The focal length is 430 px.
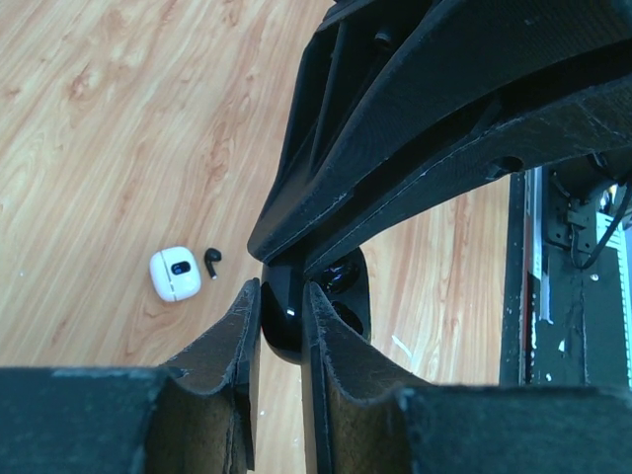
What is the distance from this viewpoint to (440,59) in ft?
0.278

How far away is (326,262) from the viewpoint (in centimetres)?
14.3

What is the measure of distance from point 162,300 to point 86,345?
0.261ft

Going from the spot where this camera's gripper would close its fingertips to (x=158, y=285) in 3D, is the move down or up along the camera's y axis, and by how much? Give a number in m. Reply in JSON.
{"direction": "down", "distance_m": 0.028}

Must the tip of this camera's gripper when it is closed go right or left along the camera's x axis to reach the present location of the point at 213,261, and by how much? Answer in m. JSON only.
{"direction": "left", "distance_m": 0.097}

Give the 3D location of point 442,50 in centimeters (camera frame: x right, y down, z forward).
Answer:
(2.4, -3.5, 8.3)

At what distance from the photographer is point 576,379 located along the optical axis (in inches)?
19.24

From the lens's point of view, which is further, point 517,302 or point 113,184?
point 517,302

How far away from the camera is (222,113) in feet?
1.718

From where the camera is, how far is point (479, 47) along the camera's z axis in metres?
0.080

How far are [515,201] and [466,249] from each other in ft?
0.368

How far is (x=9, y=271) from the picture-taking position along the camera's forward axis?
1.290 feet

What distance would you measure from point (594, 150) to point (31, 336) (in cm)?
44.3

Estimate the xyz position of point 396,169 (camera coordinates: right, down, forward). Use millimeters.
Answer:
(21, -18, 116)

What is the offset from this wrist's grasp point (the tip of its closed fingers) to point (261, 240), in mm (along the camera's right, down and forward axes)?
(-7, -18, -7)

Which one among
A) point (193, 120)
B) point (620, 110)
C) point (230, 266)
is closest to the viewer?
point (620, 110)

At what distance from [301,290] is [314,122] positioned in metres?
0.058

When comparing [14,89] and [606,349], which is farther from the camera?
[606,349]

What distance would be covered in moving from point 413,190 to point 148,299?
0.363 meters

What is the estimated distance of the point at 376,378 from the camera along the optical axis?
0.243 ft

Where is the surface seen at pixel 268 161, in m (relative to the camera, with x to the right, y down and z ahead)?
(-0.058, -0.091, 0.511)

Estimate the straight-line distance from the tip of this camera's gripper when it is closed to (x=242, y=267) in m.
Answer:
0.311

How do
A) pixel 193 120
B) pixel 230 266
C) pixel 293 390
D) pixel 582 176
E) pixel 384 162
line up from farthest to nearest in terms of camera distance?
pixel 582 176, pixel 193 120, pixel 230 266, pixel 293 390, pixel 384 162

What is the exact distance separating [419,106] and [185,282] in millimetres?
354

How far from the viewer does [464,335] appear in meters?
0.482

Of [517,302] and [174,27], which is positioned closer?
[517,302]

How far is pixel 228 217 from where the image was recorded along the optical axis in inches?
18.52
